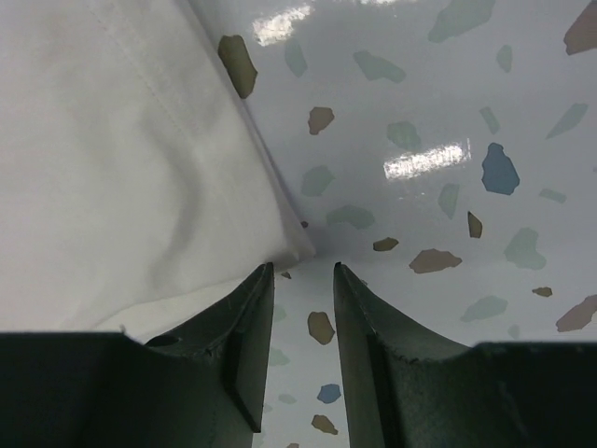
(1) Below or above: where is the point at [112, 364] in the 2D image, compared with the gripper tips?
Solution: In the 2D image, the point at [112, 364] is below the gripper tips.
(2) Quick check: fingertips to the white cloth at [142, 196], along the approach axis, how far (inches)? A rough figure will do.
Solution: 1 in in the pointing direction.
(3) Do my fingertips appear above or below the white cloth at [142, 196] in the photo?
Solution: The fingertips appear below the white cloth at [142, 196] in the photo.
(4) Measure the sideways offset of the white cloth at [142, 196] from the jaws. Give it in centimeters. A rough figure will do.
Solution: Just about 6 cm to the left.
